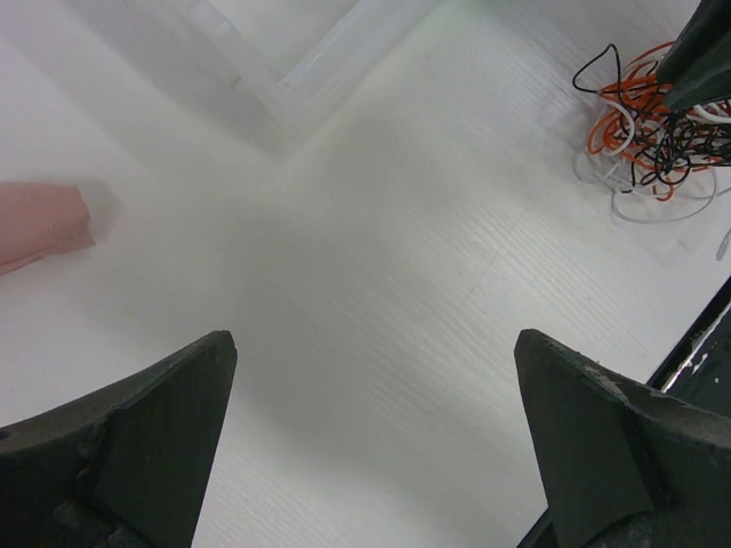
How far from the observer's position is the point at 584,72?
28.9 cm

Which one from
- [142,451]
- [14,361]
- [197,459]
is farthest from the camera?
[14,361]

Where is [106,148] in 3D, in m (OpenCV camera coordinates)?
(-0.139, -0.067, 0.269)

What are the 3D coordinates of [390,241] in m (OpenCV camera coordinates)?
(0.014, -0.018, 0.280)

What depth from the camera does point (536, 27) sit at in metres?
0.287

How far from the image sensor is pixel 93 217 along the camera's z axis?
26.8cm

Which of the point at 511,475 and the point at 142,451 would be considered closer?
the point at 142,451

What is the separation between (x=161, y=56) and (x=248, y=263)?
0.400ft

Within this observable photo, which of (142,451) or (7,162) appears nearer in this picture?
(142,451)

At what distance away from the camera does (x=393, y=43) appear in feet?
0.919

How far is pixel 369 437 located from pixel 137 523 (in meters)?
0.199

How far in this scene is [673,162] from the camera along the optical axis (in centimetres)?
27.8

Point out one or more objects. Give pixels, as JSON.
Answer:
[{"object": "cables", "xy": [688, 131]}]

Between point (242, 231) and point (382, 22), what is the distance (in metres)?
0.130

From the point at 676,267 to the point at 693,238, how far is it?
0.071ft

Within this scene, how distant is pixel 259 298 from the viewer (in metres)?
0.274

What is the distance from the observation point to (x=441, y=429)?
0.924 feet

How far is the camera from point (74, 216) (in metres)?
0.231
